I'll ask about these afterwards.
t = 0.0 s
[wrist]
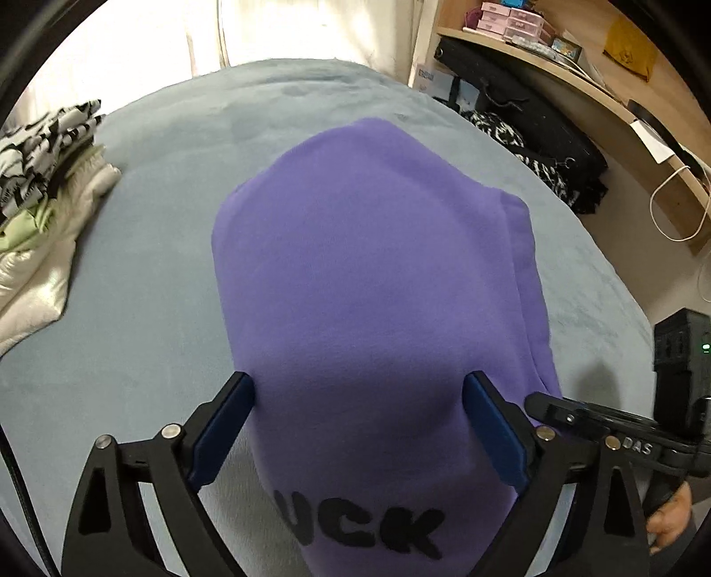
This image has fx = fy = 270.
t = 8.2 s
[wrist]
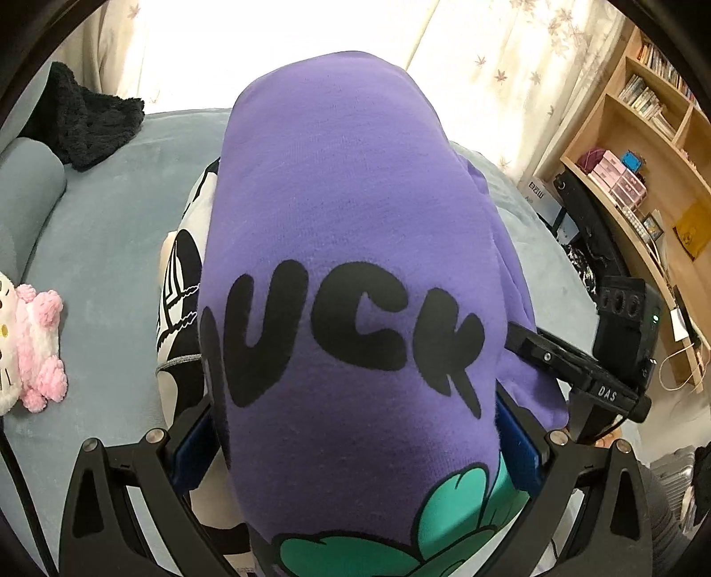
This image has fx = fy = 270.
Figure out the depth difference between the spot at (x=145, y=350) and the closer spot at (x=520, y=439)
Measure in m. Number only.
0.210
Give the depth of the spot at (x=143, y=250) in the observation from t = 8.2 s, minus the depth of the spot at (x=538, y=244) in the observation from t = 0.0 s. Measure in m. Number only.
0.058
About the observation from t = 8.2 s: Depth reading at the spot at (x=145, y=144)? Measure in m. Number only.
0.488
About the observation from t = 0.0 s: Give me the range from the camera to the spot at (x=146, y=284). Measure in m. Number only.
0.199
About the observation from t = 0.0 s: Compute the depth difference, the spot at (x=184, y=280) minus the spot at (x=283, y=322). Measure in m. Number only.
0.086
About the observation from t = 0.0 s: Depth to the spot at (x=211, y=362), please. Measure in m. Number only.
0.173
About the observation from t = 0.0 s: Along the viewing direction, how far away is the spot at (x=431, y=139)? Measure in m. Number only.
0.411
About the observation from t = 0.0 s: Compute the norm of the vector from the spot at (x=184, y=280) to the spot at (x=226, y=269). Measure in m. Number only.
0.094
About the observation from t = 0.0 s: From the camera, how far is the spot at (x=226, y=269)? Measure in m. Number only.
0.147
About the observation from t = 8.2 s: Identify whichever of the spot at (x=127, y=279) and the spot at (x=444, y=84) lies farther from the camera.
spot at (x=444, y=84)
